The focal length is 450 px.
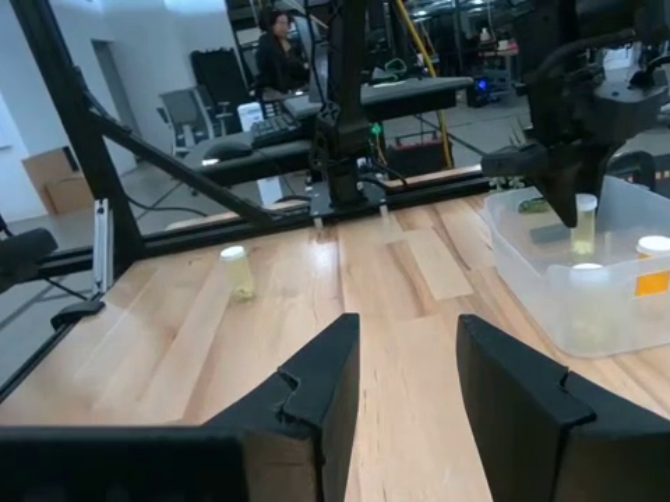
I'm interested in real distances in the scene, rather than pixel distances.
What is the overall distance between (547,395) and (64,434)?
6.0 cm

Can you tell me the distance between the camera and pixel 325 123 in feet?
2.246

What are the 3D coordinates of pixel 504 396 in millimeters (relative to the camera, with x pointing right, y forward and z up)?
(29, 76, -25)

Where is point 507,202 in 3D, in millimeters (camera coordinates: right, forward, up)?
(186, 474, 52)

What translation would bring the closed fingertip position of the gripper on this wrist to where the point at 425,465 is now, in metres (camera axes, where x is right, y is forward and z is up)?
(0.038, 0.173, -0.117)

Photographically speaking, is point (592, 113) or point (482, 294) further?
point (482, 294)

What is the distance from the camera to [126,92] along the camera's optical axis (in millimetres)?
4715

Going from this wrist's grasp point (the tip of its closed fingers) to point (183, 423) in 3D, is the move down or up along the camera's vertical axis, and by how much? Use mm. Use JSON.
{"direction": "down", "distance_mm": 118}

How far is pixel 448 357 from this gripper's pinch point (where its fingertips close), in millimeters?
284

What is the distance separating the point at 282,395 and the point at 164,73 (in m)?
5.213

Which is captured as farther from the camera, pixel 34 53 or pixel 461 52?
pixel 461 52

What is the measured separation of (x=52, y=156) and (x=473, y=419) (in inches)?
184.35

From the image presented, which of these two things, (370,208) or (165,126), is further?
(165,126)

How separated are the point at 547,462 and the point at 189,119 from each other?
461.2cm

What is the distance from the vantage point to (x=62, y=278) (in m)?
0.791

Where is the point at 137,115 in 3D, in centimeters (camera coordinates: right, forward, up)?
(-200.3, 478.4, 138.8)

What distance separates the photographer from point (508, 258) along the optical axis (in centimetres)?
43.1

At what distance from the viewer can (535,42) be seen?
1.275 feet

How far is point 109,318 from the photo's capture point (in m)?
0.582

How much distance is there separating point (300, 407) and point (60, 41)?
77.2 centimetres

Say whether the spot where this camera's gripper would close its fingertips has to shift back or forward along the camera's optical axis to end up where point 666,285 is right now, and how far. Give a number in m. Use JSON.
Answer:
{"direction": "forward", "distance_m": 0.196}

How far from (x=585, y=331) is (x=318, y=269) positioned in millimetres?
339

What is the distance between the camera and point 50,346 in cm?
54.5

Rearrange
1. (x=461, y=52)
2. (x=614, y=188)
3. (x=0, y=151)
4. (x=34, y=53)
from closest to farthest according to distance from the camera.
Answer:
(x=614, y=188)
(x=34, y=53)
(x=0, y=151)
(x=461, y=52)

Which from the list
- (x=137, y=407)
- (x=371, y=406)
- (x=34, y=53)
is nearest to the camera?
(x=371, y=406)

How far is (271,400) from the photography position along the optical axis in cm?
6.5

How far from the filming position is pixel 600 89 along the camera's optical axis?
0.366 m
